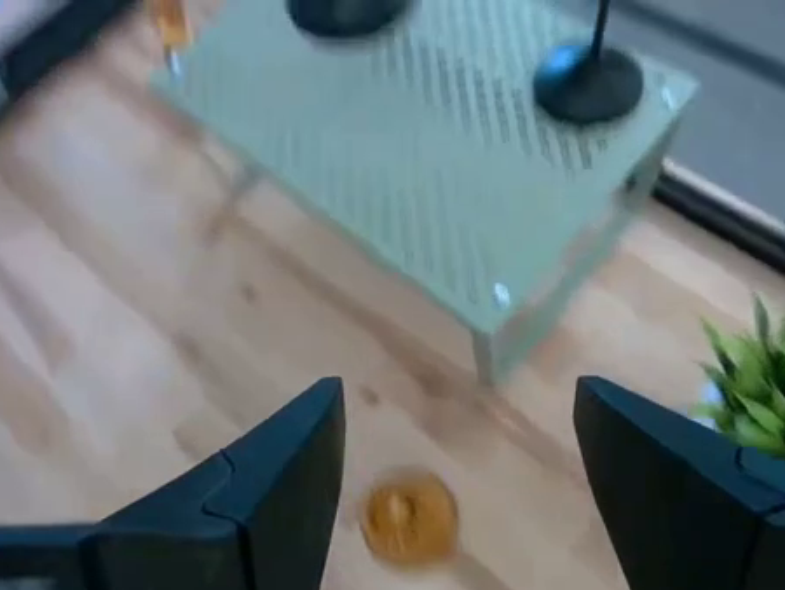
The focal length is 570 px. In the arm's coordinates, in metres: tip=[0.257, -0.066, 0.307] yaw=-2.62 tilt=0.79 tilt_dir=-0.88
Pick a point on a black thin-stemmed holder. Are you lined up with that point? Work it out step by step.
Black thin-stemmed holder: pixel (590, 75)
Where the gripper would land if lowered straight down: (506, 520)
Offset right in the picture ≈ 0.068 m
Offset up in the picture ≈ 0.239 m
Picture right, in the arm's axes = (cos(yaw), sin(yaw)) = (cos(-2.62), sin(-2.62)) = (-0.867, -0.498)
Picture up, in the arm's axes = (-sin(yaw), cos(yaw)) = (0.498, -0.867)
Move = offset right × picture right + offset up × picture up = 0.068 × (-0.867, -0.498) + 0.239 × (0.498, -0.867) = (0.060, -0.241) m
Goal = tip + move = (0.257, -0.066) + (0.060, -0.241) = (0.317, -0.307) m
Length of the move = √(0.060² + (-0.241)²) = 0.248 m
Lined up (within 0.02 m)? 0.248 ≥ 0.02, so no
